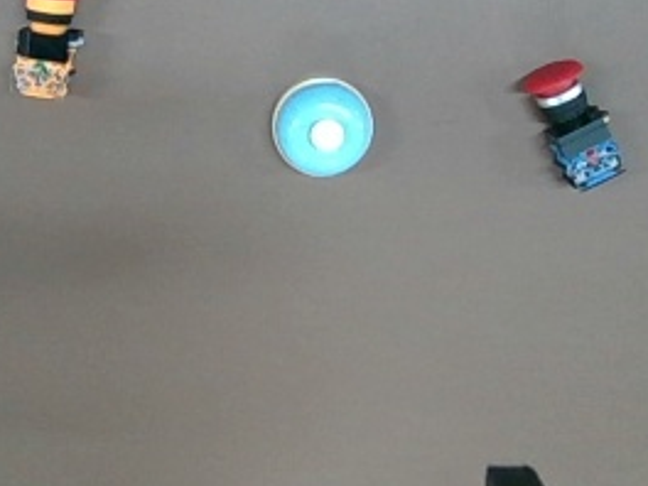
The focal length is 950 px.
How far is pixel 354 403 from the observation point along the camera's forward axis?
66.8 centimetres

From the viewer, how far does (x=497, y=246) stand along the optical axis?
64.4 centimetres

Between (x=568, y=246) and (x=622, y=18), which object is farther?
(x=568, y=246)

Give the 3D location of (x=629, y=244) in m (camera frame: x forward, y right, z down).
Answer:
(0.650, 0.203, 0.000)

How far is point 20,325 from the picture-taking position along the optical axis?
2.082ft

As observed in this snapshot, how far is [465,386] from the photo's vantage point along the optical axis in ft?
2.198

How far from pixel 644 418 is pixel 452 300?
0.530ft

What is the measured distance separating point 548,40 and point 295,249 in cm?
21.2

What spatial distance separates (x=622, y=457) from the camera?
693 millimetres

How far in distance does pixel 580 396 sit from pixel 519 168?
16.8cm

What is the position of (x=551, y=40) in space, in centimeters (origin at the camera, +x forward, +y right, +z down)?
(60.8, 14.5, -13.0)

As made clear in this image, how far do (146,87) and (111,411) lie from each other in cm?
22.4

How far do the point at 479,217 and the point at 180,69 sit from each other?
0.219 m

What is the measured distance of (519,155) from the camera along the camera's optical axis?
2.060 feet

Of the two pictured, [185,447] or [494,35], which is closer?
[494,35]

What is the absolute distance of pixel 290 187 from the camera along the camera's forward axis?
2.043 feet

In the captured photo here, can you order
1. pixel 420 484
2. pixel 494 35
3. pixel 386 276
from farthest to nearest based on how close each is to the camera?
pixel 420 484
pixel 386 276
pixel 494 35

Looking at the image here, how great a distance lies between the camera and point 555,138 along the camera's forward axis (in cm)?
60.4

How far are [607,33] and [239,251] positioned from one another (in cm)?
27.7

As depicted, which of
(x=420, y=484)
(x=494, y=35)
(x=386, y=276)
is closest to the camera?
(x=494, y=35)

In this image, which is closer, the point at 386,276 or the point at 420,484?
the point at 386,276

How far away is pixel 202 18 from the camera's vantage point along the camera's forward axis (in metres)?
0.589

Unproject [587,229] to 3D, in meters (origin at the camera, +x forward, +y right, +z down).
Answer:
(0.645, 0.175, -0.010)
